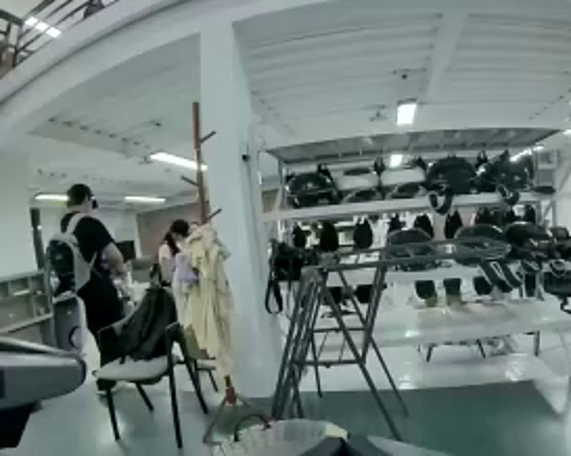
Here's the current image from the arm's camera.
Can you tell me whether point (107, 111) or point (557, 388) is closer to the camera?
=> point (557, 388)
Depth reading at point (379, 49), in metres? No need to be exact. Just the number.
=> 2.7
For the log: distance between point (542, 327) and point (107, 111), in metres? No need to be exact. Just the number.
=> 4.5
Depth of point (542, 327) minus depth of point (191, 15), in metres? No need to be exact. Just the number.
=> -0.5
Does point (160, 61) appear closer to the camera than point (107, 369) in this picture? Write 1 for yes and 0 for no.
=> 0
